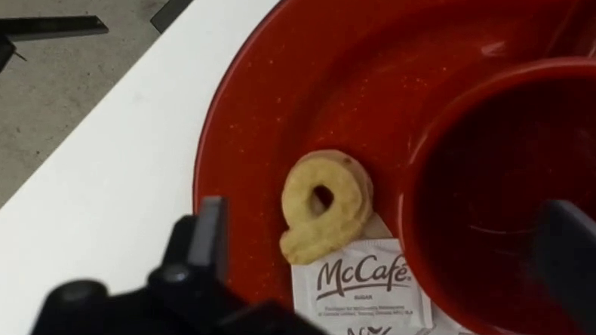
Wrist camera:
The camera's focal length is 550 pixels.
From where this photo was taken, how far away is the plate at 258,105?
24.8 cm
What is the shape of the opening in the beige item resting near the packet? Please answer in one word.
Oval
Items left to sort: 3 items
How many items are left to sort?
There are 3 items left to sort.
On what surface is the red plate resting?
The red plate is resting on a white surface.
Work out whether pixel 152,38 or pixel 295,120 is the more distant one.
pixel 152,38
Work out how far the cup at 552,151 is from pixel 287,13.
12.8 cm
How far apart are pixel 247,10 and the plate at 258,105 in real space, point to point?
4.7 cm
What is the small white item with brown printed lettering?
It is a McCafé sugar packet.
